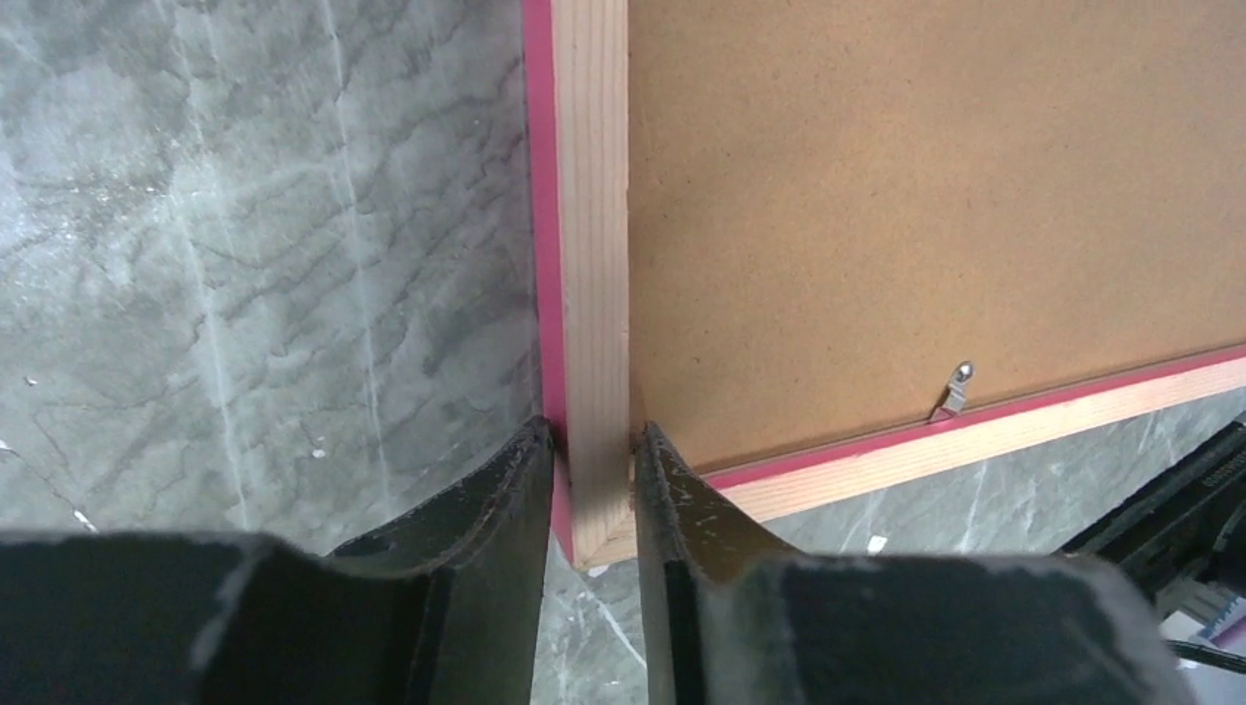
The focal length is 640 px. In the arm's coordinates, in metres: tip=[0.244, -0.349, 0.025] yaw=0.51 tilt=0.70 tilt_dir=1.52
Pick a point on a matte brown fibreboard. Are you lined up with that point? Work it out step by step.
Matte brown fibreboard: at (911, 206)
Spot straight below the gripper: (595, 430)
Gap right in the image ≈ 0.086 m
Gap up in the image ≈ 0.050 m
Image right, in the arm's axes = (cos(yaw), sin(yaw)) = (cos(0.51), sin(0.51)) = (0.873, 0.488)
Image up, in the arm's axes = (-sin(yaw), cos(yaw)) = (-0.488, 0.873)
Move = gap right × image right + gap up × image up = 0.086 × (0.873, 0.488) + 0.050 × (-0.488, 0.873) = (0.051, 0.086) m
Target = tip + move = (0.244, -0.349) + (0.051, 0.086) = (0.295, -0.263) m
Length of the move = √(0.051² + 0.086²) = 0.100 m
Lined up (within 0.02 m)? 0.100 ≥ 0.02, so no
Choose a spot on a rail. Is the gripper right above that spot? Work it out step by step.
Rail: at (595, 221)
Spot straight below the gripper: (595, 430)
Gap right in the image ≈ -0.004 m
Gap up in the image ≈ 0.049 m
Image right, in the arm's axes = (cos(yaw), sin(yaw)) = (cos(0.51), sin(0.51)) = (0.873, 0.488)
Image up, in the arm's axes = (-sin(yaw), cos(yaw)) = (-0.488, 0.873)
Move = gap right × image right + gap up × image up = -0.004 × (0.873, 0.488) + 0.049 × (-0.488, 0.873) = (-0.027, 0.041) m
Target = tip + move = (0.244, -0.349) + (-0.027, 0.041) = (0.217, -0.308) m
Length of the move = √((-0.027)² + 0.041²) = 0.049 m
Lined up (within 0.02 m)? 0.049 ≥ 0.02, so no
